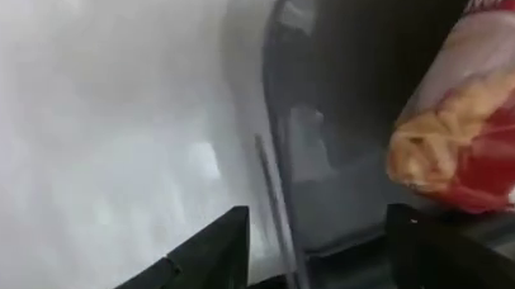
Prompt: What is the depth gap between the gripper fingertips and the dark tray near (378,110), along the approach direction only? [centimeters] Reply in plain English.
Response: Along the gripper's pointing direction, the dark tray near (378,110) lies ahead of the fingertips by 7.3 cm.

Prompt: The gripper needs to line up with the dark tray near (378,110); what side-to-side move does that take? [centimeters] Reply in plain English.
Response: I need to move sideways to line up with the dark tray near (378,110), and the move is 3.2 cm to the right.

